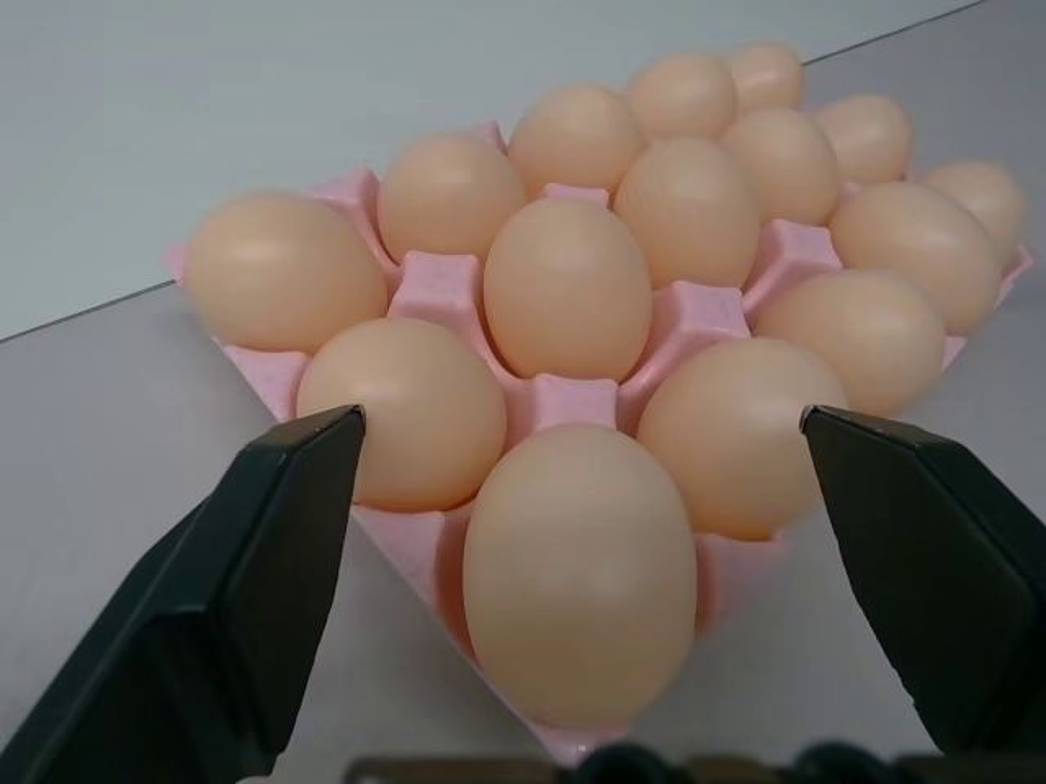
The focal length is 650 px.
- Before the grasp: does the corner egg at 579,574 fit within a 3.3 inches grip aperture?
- yes
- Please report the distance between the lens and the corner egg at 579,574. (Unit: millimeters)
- 86 millimeters
